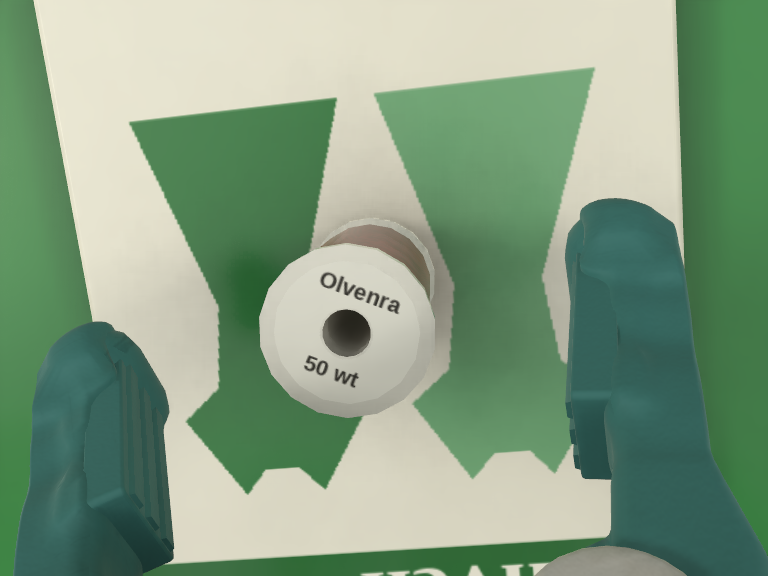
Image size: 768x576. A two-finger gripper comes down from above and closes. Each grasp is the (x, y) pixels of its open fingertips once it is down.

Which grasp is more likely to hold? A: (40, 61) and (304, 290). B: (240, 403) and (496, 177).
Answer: B

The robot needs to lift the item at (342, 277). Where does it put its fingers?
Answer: [[248, 240], [477, 351]]

